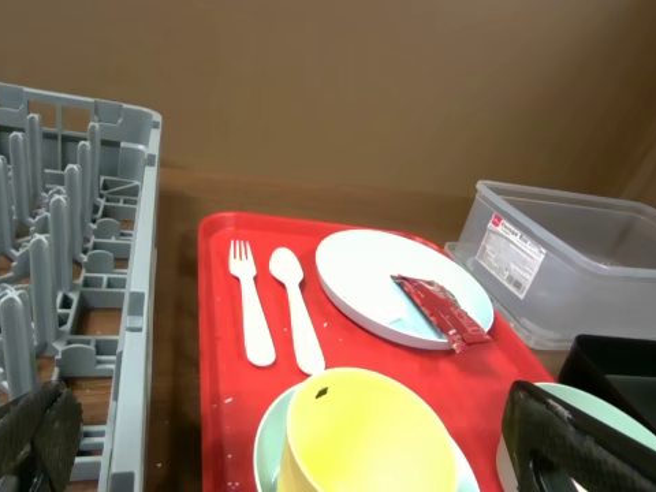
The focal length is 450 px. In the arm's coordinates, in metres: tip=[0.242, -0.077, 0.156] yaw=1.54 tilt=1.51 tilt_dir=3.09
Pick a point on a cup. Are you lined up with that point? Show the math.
Cup: pixel (373, 438)
Going straight down, the gripper lands: below the picture
Offset right in the picture ~ 0.067 m
Offset up in the picture ~ 0.076 m
Picture right, in the arm's axes = (cos(yaw), sin(yaw)) = (cos(1.54), sin(1.54)) = (0.031, 1.000)
Picture up, in the arm's axes = (-sin(yaw), cos(yaw)) = (-1.000, 0.031)
Move = offset right * picture right + offset up * picture up = 0.067 * (0.031, 1.000) + 0.076 * (-1.000, 0.031) = (-0.074, 0.069) m
Goal = tip + move = (0.242, -0.077) + (-0.074, 0.069) = (0.168, -0.008) m
Length of the move = sqrt((-0.074)**2 + 0.069**2) = 0.101 m
Lined up (within 0.02 m)? 0.101 >= 0.02, so no
